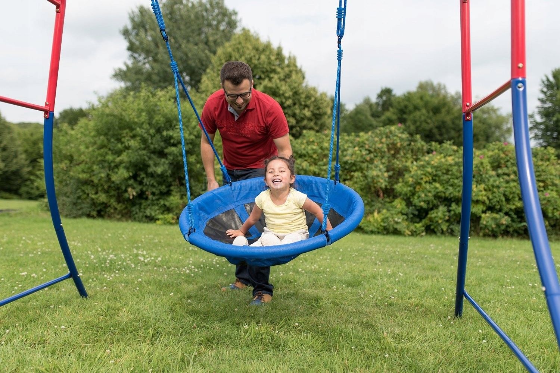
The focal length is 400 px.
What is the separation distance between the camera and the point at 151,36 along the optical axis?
23078 millimetres

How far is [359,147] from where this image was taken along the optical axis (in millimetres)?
8672

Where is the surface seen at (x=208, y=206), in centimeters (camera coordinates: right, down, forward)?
(-54, 15, 304)

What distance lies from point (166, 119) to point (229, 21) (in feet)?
53.7

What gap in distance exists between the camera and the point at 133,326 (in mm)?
2592

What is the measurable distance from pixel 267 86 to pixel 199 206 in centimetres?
1237

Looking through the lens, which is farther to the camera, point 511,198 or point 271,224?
point 511,198

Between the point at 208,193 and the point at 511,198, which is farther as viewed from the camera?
the point at 511,198

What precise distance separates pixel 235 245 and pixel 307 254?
11.0ft

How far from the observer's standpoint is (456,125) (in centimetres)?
2352

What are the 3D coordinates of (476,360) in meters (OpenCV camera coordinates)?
(1.09, 0.97, 2.22)

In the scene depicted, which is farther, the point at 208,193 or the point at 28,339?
the point at 208,193

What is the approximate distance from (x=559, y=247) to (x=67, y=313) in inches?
293

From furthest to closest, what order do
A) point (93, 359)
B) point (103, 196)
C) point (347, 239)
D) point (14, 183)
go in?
1. point (14, 183)
2. point (103, 196)
3. point (347, 239)
4. point (93, 359)

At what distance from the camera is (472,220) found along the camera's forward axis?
800cm

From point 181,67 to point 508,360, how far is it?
23.4 meters

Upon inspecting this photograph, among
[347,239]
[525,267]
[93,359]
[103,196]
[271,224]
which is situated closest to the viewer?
[93,359]

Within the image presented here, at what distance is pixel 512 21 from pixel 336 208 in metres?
1.69

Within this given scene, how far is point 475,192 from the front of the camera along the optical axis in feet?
24.8

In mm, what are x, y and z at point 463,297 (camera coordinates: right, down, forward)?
(1281, 781, 2791)

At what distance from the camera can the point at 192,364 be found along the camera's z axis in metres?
2.12

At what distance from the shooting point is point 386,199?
8258mm

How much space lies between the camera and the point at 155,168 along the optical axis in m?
9.48
